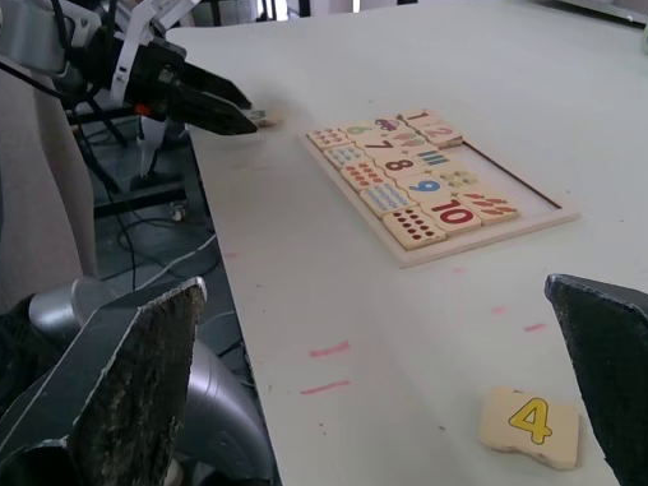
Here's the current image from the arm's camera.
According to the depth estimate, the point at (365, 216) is three hundred thirty-three millimetres from the camera.
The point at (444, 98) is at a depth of four hundred ninety-six millimetres.
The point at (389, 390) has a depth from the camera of two hundred eighteen millimetres.
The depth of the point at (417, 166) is three hundred seventy-six millimetres.
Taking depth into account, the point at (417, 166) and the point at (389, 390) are two hundred three millimetres apart.
